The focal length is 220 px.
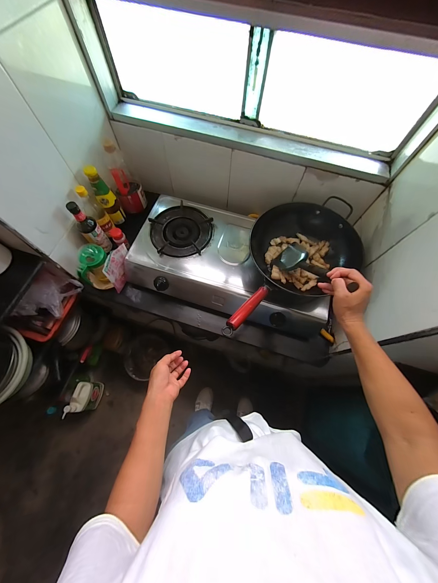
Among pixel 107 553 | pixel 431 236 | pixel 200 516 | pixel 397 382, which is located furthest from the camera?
pixel 431 236

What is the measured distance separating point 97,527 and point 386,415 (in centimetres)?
43.5

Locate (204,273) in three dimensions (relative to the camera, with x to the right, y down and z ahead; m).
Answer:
(-0.051, -0.062, 0.759)

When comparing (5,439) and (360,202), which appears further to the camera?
(5,439)

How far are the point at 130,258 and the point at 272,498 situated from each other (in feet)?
2.40

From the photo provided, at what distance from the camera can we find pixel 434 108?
52.4cm

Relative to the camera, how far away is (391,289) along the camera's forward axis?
54.6 centimetres

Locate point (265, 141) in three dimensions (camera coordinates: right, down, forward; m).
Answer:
(0.146, -0.472, 0.699)

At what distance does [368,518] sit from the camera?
0.681 ft

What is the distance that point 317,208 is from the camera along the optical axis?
729 mm

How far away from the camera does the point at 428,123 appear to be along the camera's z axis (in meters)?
0.54

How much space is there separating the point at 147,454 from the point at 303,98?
3.037ft

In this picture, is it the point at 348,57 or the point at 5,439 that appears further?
the point at 5,439

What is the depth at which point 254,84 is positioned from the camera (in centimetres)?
60.9

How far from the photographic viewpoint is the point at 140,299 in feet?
3.17

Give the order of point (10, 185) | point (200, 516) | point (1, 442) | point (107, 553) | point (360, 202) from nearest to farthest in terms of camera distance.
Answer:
point (200, 516)
point (107, 553)
point (10, 185)
point (360, 202)
point (1, 442)

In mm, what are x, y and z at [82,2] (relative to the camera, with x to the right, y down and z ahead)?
(-335, -710, 546)

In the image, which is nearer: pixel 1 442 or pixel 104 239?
pixel 104 239

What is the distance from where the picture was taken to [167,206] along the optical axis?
33.78 inches

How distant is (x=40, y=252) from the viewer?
65.5cm

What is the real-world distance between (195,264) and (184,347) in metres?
0.70

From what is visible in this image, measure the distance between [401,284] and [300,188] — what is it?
43.4 cm

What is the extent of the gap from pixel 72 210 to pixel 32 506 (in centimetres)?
143.3
